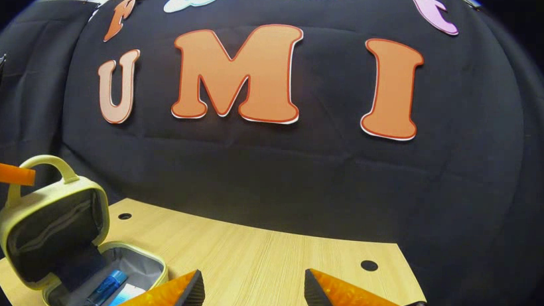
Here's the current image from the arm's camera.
1. Estimate the camera's range to the spot at [332, 238]. Measure in inches.
23.6 inches
2. Need depth of the spot at [362, 58] from the camera. Measure in inches.
17.7 inches
3. In this photo, does the spot at [158, 252] lie less than 30 inches from the point the shot was taken from?
yes
